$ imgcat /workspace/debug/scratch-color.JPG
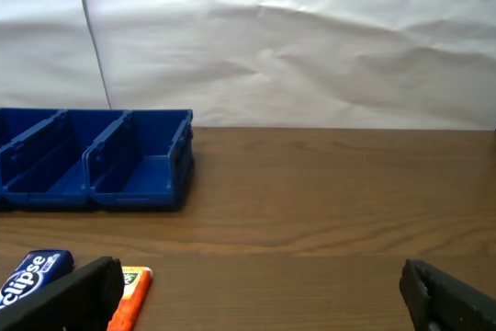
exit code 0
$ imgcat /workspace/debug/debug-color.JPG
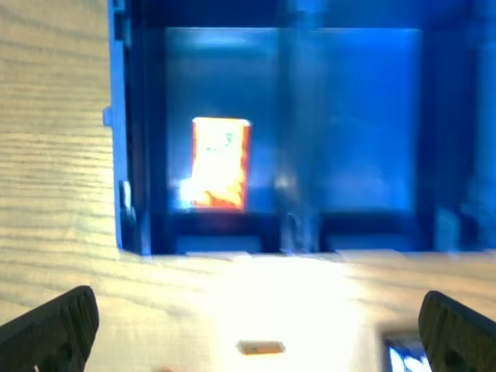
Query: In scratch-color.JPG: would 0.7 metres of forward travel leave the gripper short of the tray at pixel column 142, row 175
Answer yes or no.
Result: no
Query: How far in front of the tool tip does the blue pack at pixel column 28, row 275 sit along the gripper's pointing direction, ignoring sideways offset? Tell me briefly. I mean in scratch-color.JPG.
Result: Something like 0.110 metres.
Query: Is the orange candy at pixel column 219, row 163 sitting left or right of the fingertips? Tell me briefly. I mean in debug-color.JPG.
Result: Confirmed: left.
